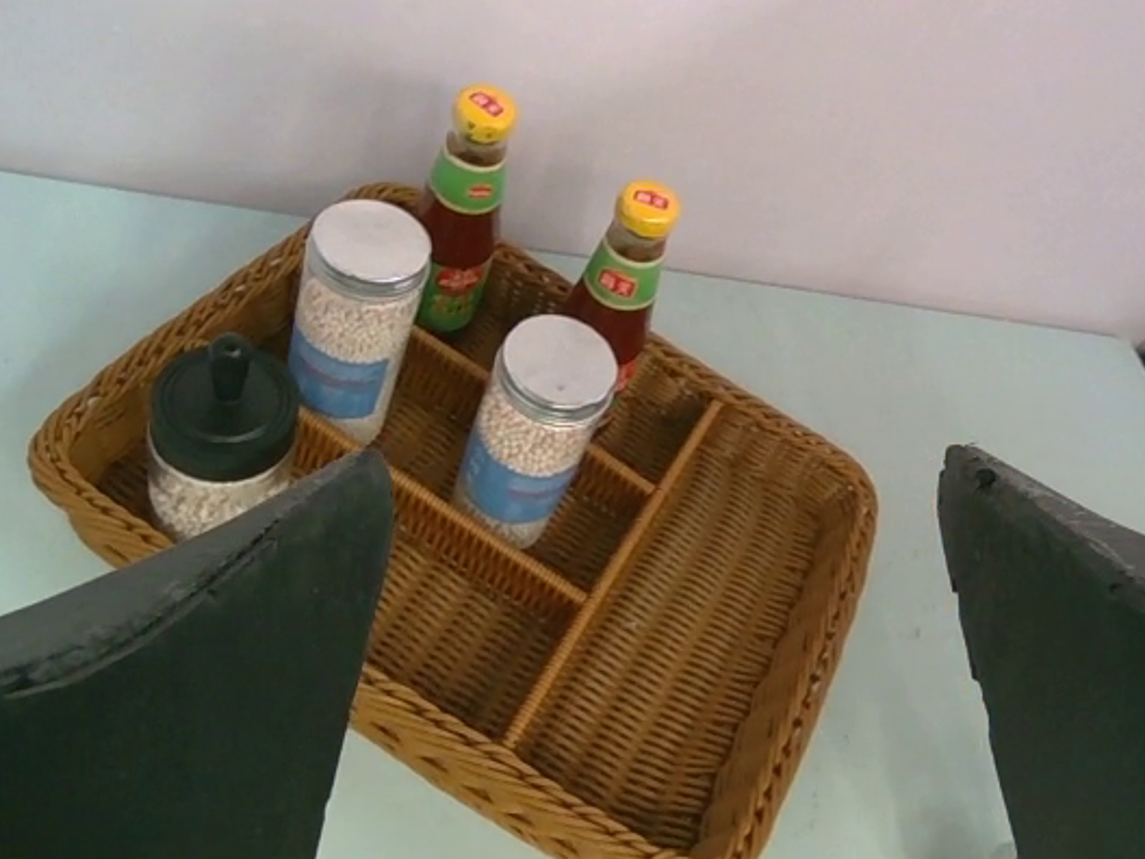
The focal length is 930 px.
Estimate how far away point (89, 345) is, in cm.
53.8
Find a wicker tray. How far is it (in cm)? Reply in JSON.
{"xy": [597, 673], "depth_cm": 51.5}
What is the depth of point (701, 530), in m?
0.601
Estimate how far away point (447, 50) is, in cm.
58.6
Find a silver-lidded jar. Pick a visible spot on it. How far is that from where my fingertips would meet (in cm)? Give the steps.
Where the fingertips would meet: at (665, 472), depth ≈ 14.9 cm
Silver-lidded jar: at (545, 402), depth ≈ 43.3 cm
Ahead = object depth − fingertip depth = 43.3 − 14.9 = 28.4 cm
Right of the fingertips ≈ -5.9 cm
Down from the fingertips ≈ 0.1 cm
Distance = √(ahead² + right² + down²) = √(28.4² + (-5.9)² + 0.1²) = 29.0 cm
